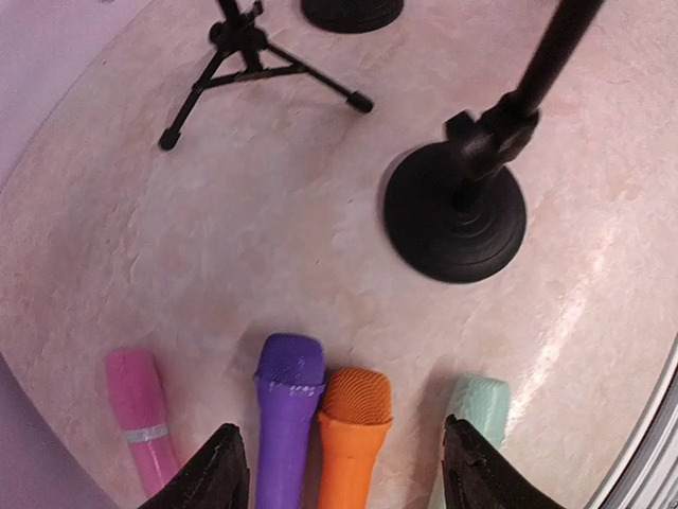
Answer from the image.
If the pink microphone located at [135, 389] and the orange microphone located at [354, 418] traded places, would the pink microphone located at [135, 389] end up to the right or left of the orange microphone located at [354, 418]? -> Right.
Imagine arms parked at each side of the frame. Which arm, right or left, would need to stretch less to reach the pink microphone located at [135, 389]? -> Left.
